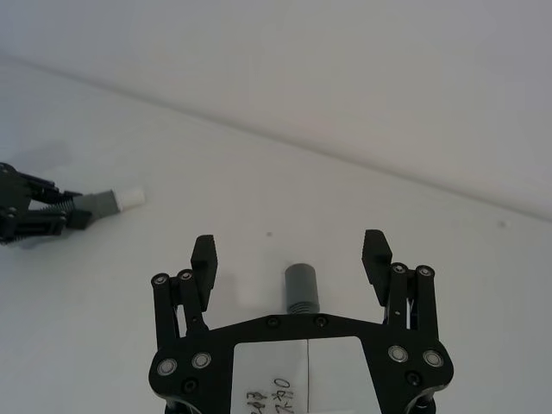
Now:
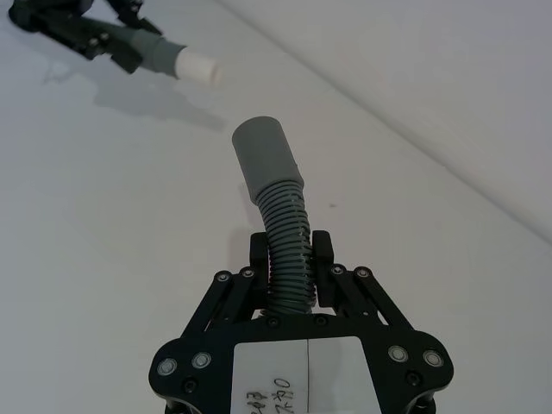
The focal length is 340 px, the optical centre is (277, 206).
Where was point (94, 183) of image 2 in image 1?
[28, 302]
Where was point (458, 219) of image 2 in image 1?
[375, 217]
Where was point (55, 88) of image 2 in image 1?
out of view
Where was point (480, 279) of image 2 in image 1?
[409, 259]
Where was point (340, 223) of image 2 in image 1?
[284, 255]
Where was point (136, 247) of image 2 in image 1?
[100, 349]
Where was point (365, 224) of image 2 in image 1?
[305, 248]
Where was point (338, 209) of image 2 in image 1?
[278, 242]
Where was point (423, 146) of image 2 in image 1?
[326, 165]
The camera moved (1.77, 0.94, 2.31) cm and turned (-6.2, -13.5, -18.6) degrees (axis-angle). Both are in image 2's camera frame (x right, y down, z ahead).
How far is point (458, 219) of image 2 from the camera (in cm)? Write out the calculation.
In image 1: (375, 217)
Lens distortion: small
With the camera's turn undone = (375, 217) rotated by (6.2, 13.5, 18.6) degrees = (464, 228)
Parallax in y = 228 - 219 = 9 px, too small to triangulate
Estimated depth ≈ 33.0 cm
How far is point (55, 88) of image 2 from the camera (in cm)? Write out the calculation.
In image 1: out of view, so can't triangulate
Estimated depth ≈ 36.5 cm
